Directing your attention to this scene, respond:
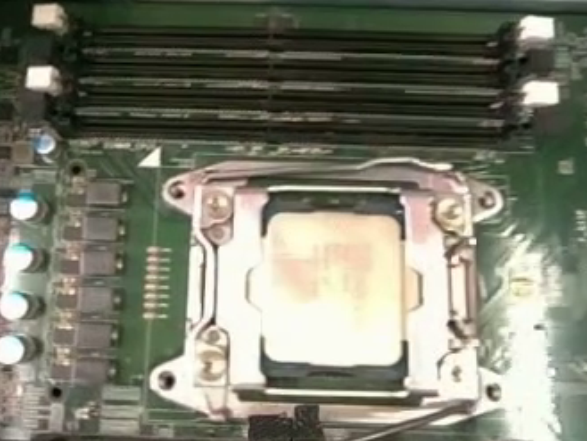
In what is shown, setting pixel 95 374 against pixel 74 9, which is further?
pixel 74 9

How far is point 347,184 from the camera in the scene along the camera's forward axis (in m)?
0.212

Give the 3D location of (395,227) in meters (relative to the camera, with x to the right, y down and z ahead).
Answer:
(0.029, 0.002, 0.209)

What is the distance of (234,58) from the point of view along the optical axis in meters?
0.219

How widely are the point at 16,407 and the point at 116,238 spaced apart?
56 mm

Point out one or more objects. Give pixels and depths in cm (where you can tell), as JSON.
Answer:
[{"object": "thin wire lever", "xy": [400, 425]}, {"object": "cpu cover", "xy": [332, 200], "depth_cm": 21.6}]

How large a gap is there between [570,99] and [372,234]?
80mm

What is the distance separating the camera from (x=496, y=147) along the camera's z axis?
0.729 feet

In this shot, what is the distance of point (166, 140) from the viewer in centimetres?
21.7

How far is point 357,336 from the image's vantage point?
20.3 cm

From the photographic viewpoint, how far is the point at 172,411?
20.4 centimetres

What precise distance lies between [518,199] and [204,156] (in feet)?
0.318

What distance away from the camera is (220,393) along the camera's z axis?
204 millimetres

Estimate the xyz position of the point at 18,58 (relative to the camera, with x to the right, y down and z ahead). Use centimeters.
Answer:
(-8.8, -5.2, 21.9)

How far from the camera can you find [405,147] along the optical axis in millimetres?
221

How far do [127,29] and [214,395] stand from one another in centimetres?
11.5
